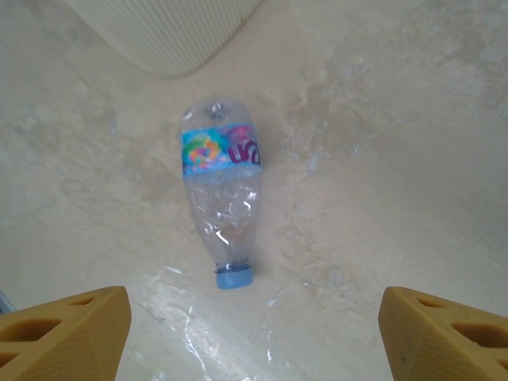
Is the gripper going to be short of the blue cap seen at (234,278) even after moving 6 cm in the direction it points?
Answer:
yes
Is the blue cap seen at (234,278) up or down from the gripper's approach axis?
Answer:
down
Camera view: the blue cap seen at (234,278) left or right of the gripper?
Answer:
left
